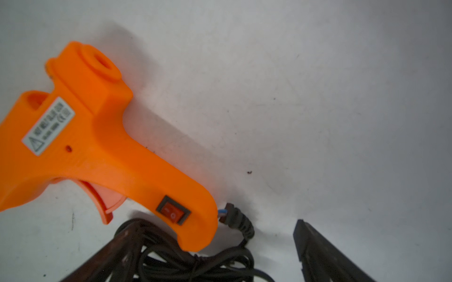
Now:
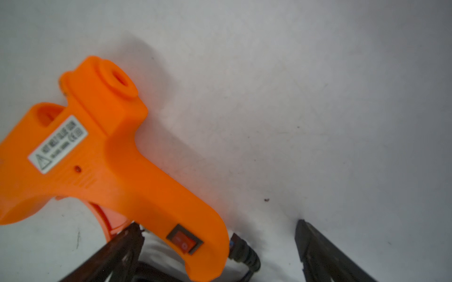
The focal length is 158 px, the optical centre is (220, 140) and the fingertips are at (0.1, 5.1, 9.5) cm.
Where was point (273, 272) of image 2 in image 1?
[266, 241]
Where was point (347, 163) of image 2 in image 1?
[323, 132]
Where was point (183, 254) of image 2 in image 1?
[173, 224]
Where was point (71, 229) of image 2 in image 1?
[65, 211]
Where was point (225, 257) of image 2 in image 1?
[214, 226]
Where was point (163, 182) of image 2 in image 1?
[150, 158]
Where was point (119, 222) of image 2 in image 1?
[113, 202]
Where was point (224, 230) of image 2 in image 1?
[212, 201]
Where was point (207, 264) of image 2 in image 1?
[196, 234]
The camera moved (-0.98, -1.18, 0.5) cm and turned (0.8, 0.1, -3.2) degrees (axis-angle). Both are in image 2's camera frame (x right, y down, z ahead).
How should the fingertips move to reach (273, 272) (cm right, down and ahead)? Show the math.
Match in image 1: (266, 241)
Lens distortion: small, but non-square pixels can throw off triangulation
Depth by eye ≈ 10.5 cm
Right of the camera ≈ 3.5 cm
Down from the camera ≈ 8.2 cm
From the fingertips = (right, down, depth) - fingertips = (3.5, 8.2, 10.5) - (0.1, 5.1, 9.5) = (3.4, 3.1, 1.0) cm
Would closing now pinch that exact spot? no
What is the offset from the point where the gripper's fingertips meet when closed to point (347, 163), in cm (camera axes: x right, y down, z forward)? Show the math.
Match in image 1: (323, 132)
Lens distortion: small
Without the rotation = (323, 132) rotated by (-0.8, -0.1, 3.2) degrees = (323, 140)
Shift in x = 323 - 347 = -24 px
Pixels from centre = 323 - 220 = 103 px
Depth = (focal length × move right - pixels from centre × move ahead) / shift = (158 × (-0.98) - 103 × 0.5) / (-24) = (-154.84 - 51.5) / (-24) = -206.34 / (-24) = 8.6 cm
Right of the camera = (x - centre x) × depth / focal length = (347 - 220) × 8.6 / 158 = 6.9 cm
Down from the camera = (y - centre y) × depth / focal length = (163 - 140) × 8.6 / 158 = 1.3 cm
From the fingertips = (right, down, depth) - fingertips = (6.9, 1.3, 8.6) - (0.1, 5.1, 9.5) = (6.8, -3.8, -0.9) cm
Would closing now pinch that exact spot? no
